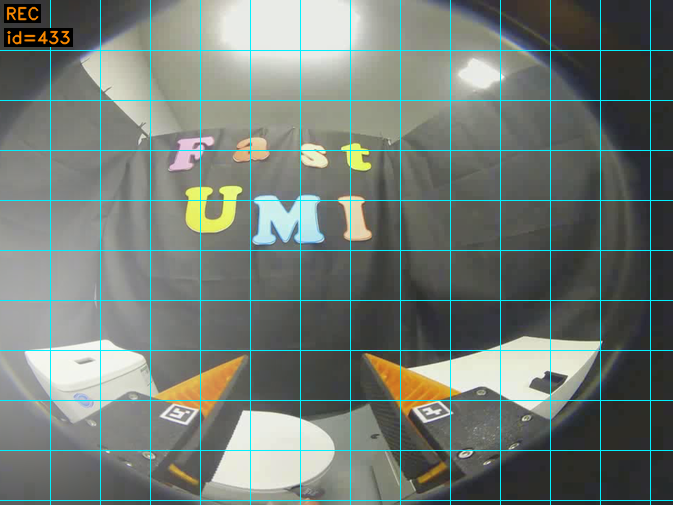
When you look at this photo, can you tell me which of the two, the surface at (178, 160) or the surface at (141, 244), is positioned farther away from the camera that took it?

The surface at (178, 160)

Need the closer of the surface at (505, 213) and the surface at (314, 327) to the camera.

The surface at (505, 213)

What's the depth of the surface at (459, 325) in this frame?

33.9 inches

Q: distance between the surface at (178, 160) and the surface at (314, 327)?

57.1 inches

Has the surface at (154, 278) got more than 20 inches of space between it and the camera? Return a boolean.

True

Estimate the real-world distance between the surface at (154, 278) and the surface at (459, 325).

58.9 inches

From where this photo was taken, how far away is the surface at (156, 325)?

33.0 inches

